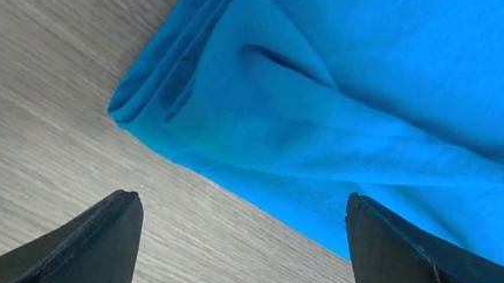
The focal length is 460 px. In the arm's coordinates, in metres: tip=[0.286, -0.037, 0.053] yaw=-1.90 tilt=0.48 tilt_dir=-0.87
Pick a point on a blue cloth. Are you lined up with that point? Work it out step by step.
Blue cloth: pixel (398, 34)
Where the gripper would land: (224, 165)
Error right in the image ≈ 0.072 m
Error up in the image ≈ 0.042 m
Image right, in the arm's axes = (cos(yaw), sin(yaw)) = (cos(-1.90), sin(-1.90)) = (-0.323, -0.946)
Image up, in the arm's axes = (-sin(yaw), cos(yaw)) = (0.946, -0.323)
Move = error right × image right + error up × image up = 0.072 × (-0.323, -0.946) + 0.042 × (0.946, -0.323) = (0.016, -0.082) m
Goal = tip + move = (0.286, -0.037) + (0.016, -0.082) = (0.302, -0.119) m
Distance to move = √(0.016² + (-0.082)²) = 0.084 m
Lined up (within 0.02 m)? 0.084 ≥ 0.02, so no
